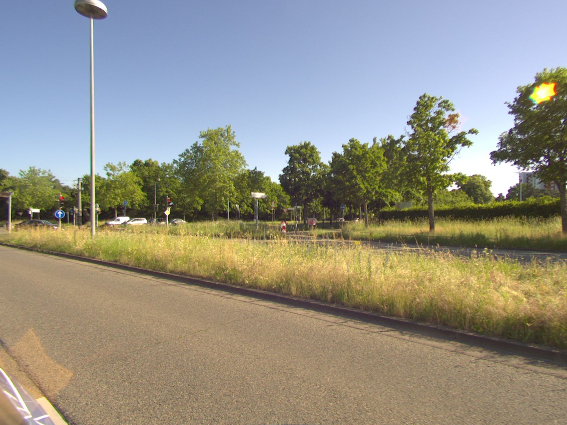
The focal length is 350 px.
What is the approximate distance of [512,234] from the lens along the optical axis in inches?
717

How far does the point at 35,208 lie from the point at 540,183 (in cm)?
7756

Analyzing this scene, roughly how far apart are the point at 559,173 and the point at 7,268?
89.6 ft

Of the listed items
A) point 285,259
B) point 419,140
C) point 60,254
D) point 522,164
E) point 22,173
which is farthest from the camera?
point 22,173

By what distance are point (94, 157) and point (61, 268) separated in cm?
962

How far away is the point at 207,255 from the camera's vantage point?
9.15m

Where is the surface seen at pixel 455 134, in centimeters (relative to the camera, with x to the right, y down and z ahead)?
(1355, -597, 2751)

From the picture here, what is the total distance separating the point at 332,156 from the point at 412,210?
37.2 feet

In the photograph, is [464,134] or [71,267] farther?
[464,134]

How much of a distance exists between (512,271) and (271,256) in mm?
4794

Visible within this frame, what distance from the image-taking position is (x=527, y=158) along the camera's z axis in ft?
69.2

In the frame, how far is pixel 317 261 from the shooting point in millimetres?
8513

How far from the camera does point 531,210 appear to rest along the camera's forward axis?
32.3 meters

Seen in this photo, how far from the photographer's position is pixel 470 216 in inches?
1412

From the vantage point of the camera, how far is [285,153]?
161 feet

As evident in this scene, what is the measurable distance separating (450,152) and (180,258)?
2231 cm

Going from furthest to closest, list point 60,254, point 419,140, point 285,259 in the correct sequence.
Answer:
point 419,140 → point 60,254 → point 285,259

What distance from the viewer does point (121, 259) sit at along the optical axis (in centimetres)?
1125

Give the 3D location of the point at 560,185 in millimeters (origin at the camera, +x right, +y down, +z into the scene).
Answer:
(17451, -1678, 21778)

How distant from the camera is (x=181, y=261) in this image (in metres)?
9.16

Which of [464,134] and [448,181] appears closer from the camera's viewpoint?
[448,181]

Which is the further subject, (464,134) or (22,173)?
(22,173)

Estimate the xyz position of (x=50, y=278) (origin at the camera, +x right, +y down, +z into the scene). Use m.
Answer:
(-5.67, 1.58, 8.80)
